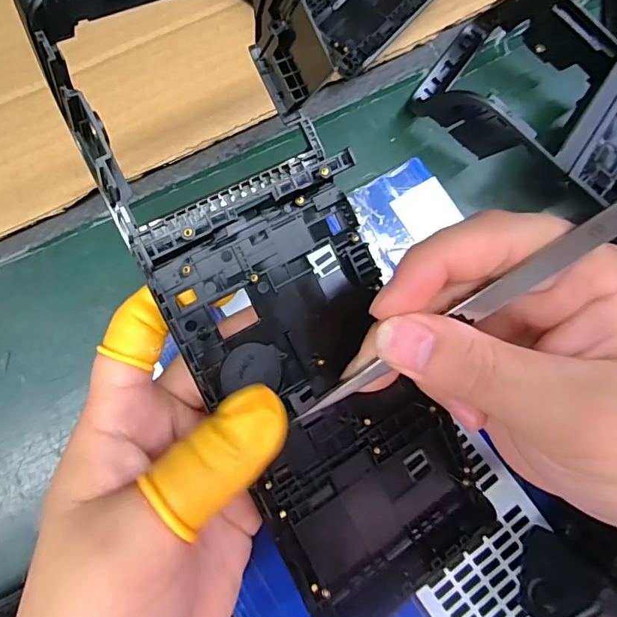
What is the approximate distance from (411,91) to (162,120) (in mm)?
138

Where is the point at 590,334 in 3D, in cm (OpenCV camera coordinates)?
(7.3, 0.6, 13.7)

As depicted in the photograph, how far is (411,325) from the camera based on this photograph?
140 mm

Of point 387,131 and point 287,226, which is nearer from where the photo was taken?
point 287,226

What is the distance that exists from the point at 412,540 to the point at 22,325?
0.193 m

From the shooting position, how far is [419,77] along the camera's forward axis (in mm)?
260

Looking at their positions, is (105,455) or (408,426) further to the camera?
(408,426)

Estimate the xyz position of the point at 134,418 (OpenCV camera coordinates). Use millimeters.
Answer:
(-52, 32, 144)

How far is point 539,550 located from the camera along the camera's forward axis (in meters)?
0.211

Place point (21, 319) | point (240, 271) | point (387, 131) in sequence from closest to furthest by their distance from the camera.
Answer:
1. point (240, 271)
2. point (21, 319)
3. point (387, 131)

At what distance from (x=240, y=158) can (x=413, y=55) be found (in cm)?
11.7

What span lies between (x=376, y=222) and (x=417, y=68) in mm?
98

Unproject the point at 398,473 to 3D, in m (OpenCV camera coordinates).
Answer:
(0.031, 0.058, 0.189)

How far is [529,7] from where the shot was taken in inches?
9.39

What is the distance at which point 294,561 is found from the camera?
169 mm

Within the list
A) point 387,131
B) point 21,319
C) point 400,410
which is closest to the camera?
point 400,410

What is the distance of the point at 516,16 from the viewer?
245 mm

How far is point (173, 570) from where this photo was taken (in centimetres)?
12.4

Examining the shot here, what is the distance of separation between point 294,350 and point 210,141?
129 mm

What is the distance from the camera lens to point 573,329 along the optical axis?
13.8 cm

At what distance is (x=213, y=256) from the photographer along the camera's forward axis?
0.506ft

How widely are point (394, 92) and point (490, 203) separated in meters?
0.080
